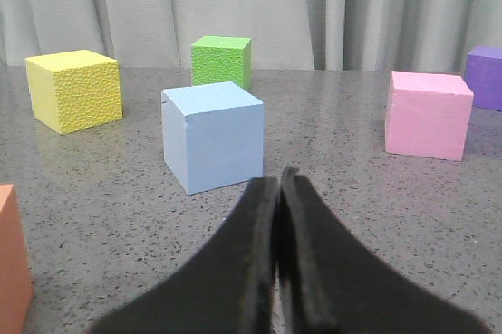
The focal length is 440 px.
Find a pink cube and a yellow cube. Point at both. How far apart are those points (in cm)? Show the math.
Pink cube: pixel (428, 115), depth ≈ 36.9 cm
Yellow cube: pixel (75, 90), depth ≈ 40.1 cm
Difference across the image ≈ 30.6 cm
Depth difference = 40.1 - 36.9 = 3.2 cm
Total distance = √(difference across the image² + depth difference²) = √(30.6² + 3.2²) = 30.8 cm
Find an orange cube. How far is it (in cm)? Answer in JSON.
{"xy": [5, 262], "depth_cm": 18.4}
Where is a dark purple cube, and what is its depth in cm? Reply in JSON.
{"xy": [496, 78], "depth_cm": 49.5}
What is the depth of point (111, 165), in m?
0.350
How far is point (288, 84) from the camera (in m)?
0.574
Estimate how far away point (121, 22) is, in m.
0.609
